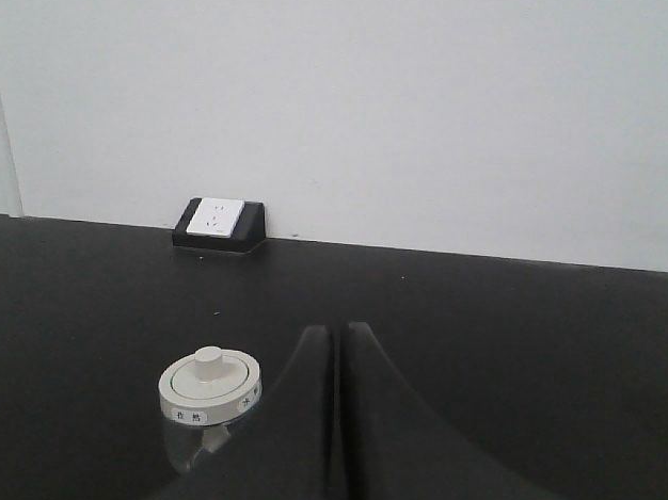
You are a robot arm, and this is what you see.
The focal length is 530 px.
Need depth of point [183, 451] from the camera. 42.7 cm
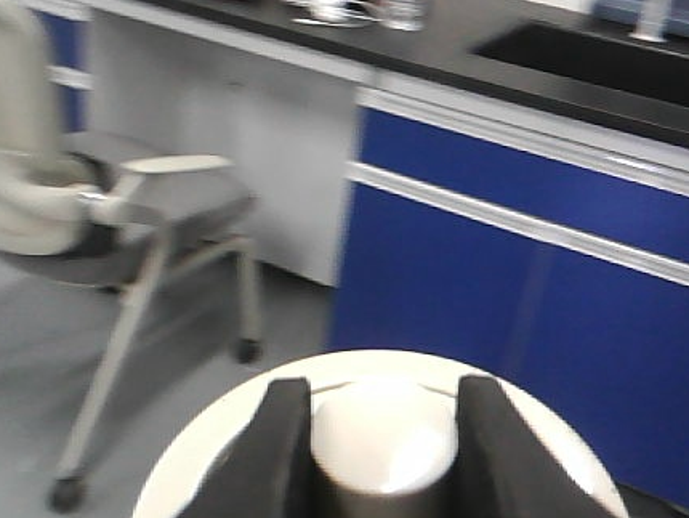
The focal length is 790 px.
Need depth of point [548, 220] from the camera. 132.3 cm
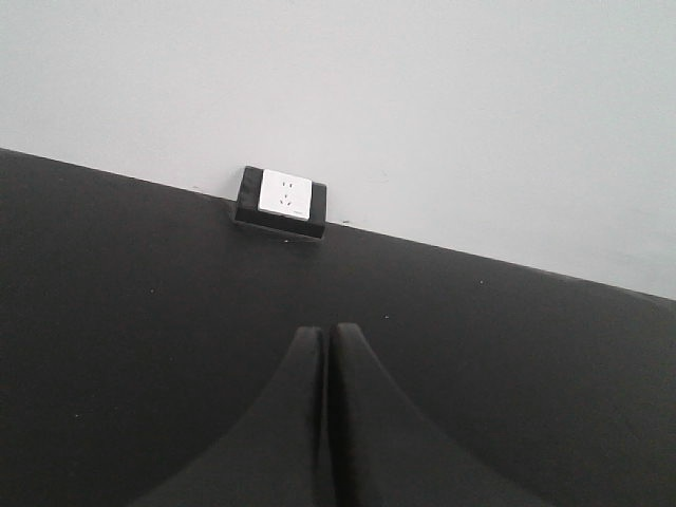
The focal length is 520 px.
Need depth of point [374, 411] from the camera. 8.0 cm
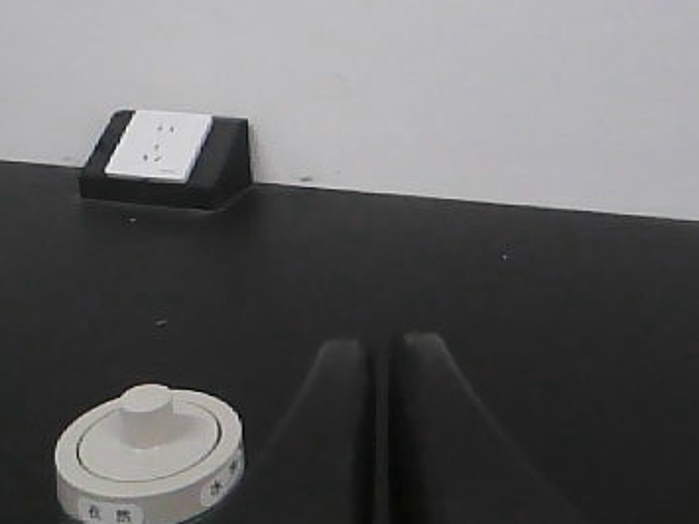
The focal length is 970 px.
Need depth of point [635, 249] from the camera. 82.6 cm
